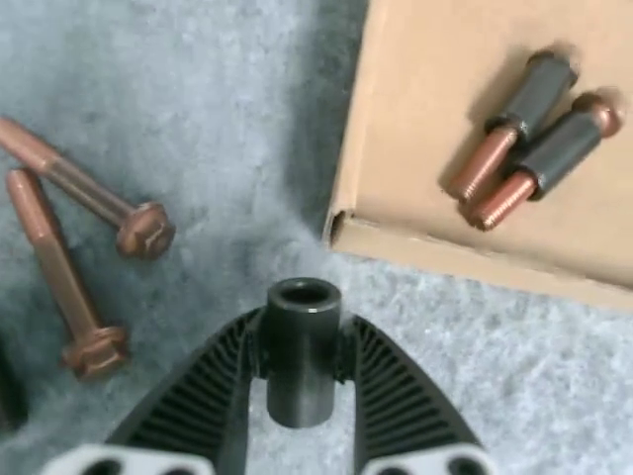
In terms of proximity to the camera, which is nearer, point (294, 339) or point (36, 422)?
point (294, 339)

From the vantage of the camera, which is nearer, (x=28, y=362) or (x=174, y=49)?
(x=28, y=362)

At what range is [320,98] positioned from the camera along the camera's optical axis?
17.3 cm

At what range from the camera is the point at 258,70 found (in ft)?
0.568

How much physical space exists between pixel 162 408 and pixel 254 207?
0.086 metres

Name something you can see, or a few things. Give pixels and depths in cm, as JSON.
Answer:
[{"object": "dark sleeve", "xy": [299, 380], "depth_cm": 11.5}, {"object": "cardboard box", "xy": [445, 252], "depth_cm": 13.1}]

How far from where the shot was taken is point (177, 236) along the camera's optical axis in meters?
0.154

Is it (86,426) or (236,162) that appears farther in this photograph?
(236,162)

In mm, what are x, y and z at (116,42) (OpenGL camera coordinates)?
(-80, 74, -169)

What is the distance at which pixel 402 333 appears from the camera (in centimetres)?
15.4

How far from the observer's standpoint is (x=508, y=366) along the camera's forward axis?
0.509ft

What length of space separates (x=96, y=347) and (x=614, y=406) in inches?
6.75

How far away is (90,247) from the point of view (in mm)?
150

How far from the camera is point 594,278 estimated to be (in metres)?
0.164

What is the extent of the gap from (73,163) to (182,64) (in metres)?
0.054

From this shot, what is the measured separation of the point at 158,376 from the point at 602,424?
150 millimetres

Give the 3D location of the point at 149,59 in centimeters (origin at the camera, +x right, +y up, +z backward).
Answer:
(-6.7, 6.7, -16.9)

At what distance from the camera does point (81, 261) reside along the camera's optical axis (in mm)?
148
